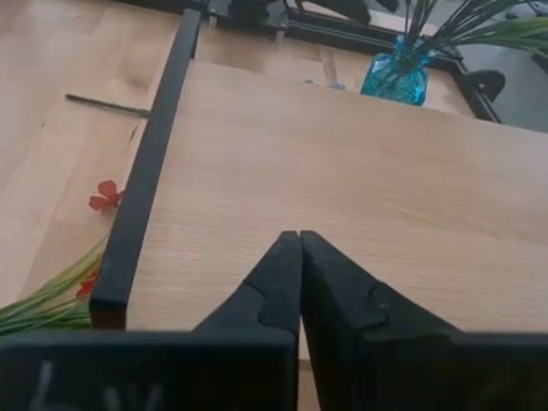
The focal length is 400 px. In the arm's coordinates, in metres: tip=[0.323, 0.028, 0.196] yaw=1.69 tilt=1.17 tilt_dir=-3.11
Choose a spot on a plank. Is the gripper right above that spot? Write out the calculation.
Plank: at (394, 202)
Where the gripper would land: below the image
Offset right in the image: about 0.078 m
Offset up in the image: about 0.088 m
Image right, in the arm's axes = (cos(yaw), sin(yaw)) = (cos(1.69), sin(1.69)) = (-0.119, 0.993)
Image up, in the arm's axes = (-sin(yaw), cos(yaw)) = (-0.993, -0.119)
Move = offset right * image right + offset up * image up = 0.078 * (-0.119, 0.993) + 0.088 * (-0.993, -0.119) = (-0.097, 0.067) m
Goal = tip + move = (0.323, 0.028) + (-0.097, 0.067) = (0.226, 0.095) m
Distance to move = sqrt((-0.097)^2 + 0.067^2) = 0.118 m
Lined up (within 0.02 m)? 0.118 >= 0.02, so no
